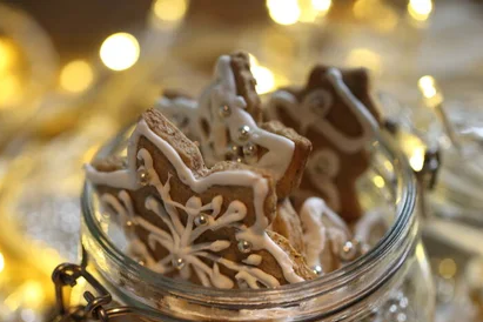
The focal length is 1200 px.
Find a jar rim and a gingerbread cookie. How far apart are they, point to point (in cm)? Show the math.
Jar rim: at (282, 294), depth: about 32.0 cm
Gingerbread cookie: at (195, 213), depth: about 32.2 cm
Gap in the image plane: about 3.2 cm
Depth gap = 32.2 - 32.0 = 0.2 cm
Distance = sqrt(gap in the image plane^2 + depth gap^2) = sqrt(3.2^2 + 0.2^2) = 3.2 cm
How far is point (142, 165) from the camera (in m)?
0.328
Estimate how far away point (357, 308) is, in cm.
33.8
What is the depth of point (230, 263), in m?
0.327
